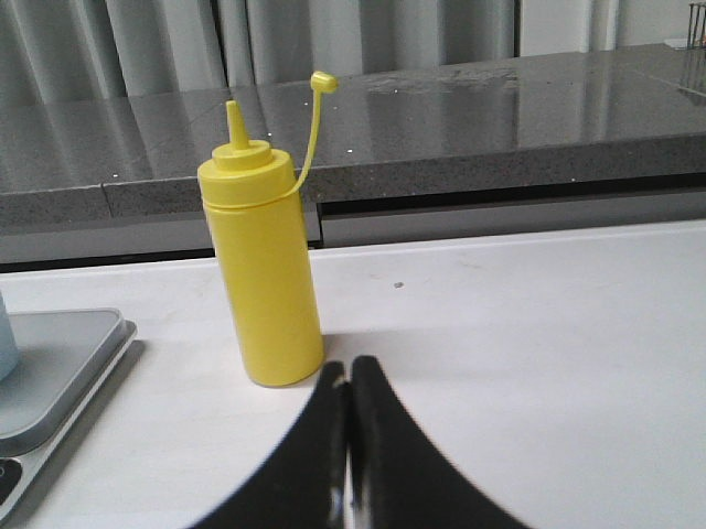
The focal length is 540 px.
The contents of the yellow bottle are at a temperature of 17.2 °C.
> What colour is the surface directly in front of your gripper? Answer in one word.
White
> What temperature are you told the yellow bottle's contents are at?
17.2 °C
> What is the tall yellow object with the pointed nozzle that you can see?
It is a squeeze bottle with a cap attached by a strap.
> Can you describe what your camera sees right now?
A yellow squeeze bottle stands on a white surface in front of a dark stone-like counter, with a grey object at the left edge and my dark gripper at the bottom.
> So how far away from us is the bottle seen at (263,277) in this picture? I need it in centimetres. Use a full sentence.
The distance from the camera to the bottle seen at (263,277) is 35.4 centimeters.
